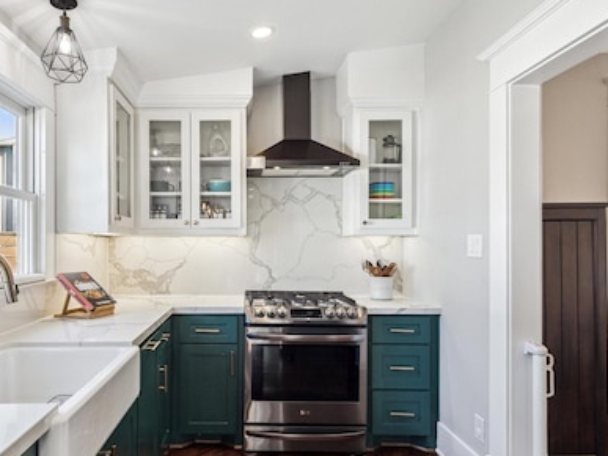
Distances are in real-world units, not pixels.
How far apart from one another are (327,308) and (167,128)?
5.57 ft

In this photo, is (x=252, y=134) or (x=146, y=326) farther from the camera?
(x=252, y=134)

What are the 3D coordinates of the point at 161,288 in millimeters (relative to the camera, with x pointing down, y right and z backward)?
(470, -1113, -3231)

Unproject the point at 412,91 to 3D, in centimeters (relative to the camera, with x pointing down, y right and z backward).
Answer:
(-93, 72, -316)

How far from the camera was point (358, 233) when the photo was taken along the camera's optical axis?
3210 millimetres

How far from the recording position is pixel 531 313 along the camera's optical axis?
2153mm

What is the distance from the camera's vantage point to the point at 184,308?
105 inches

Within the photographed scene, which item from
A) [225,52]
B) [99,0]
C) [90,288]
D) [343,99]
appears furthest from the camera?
[343,99]

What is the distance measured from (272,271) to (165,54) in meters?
1.70

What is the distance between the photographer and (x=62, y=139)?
2400 mm

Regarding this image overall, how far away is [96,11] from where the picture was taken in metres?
2.04

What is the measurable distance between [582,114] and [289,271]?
6.77ft

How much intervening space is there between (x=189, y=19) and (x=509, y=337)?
2234 millimetres

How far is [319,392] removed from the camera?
270 centimetres

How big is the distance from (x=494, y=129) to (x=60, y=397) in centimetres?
227

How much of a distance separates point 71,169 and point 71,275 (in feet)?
2.07

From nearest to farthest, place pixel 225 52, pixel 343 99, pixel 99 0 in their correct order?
pixel 99 0 → pixel 225 52 → pixel 343 99

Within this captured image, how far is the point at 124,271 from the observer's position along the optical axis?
320 centimetres

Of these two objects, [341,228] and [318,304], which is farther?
[341,228]

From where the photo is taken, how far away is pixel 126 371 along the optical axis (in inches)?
57.4

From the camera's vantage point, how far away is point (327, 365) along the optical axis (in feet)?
8.90

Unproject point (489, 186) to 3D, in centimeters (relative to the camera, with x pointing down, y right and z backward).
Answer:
(-20, 89, -231)

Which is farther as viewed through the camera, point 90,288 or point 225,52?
point 225,52
